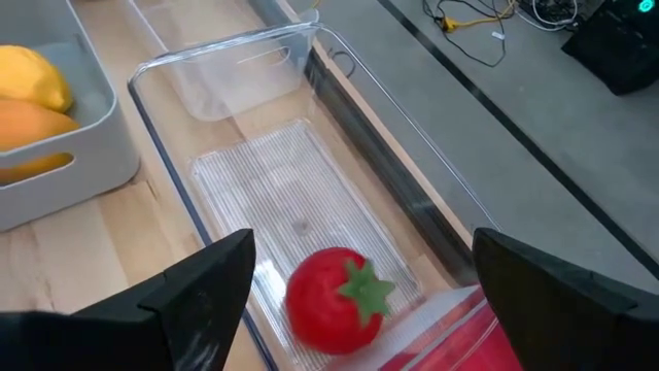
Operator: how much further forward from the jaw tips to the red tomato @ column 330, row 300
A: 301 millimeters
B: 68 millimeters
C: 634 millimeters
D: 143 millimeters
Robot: B: 68 millimeters
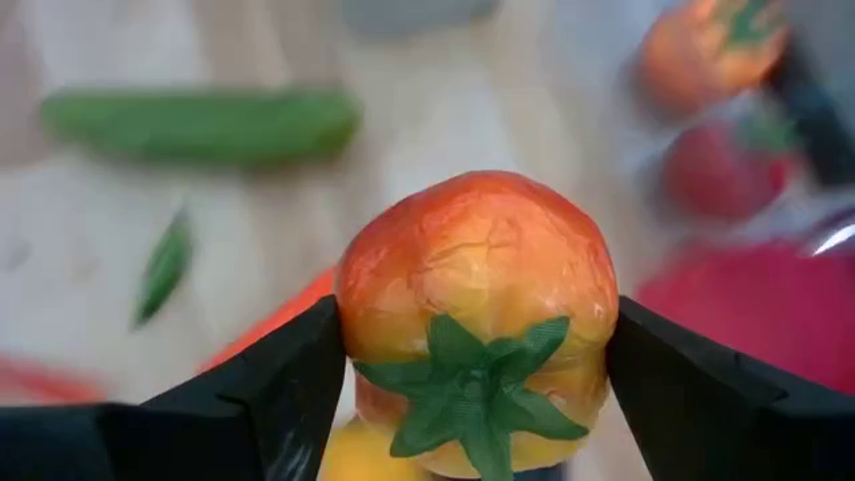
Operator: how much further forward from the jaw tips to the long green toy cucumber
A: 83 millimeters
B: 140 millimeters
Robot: B: 140 millimeters
